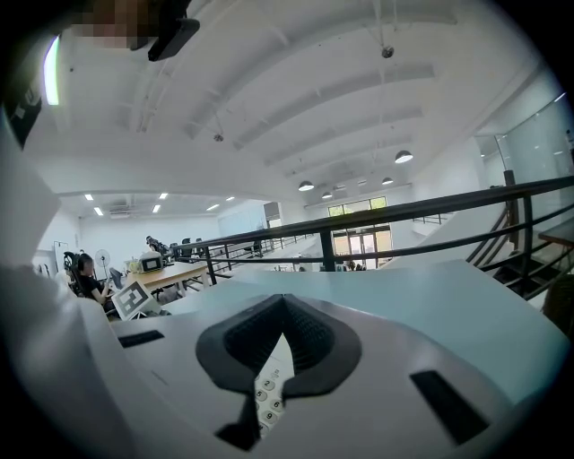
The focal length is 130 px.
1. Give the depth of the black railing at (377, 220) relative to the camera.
about 60.0cm
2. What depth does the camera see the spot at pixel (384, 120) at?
about 275.4cm
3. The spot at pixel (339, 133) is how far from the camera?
about 361.6cm
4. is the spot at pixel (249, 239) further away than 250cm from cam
no
